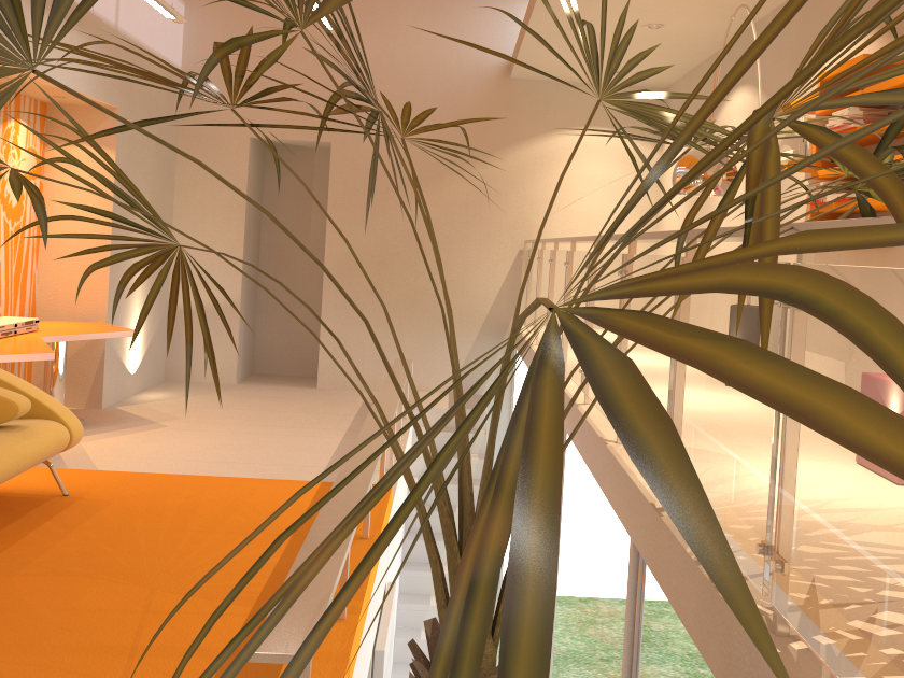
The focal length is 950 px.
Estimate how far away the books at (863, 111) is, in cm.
483.1
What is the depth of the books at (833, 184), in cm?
507.4
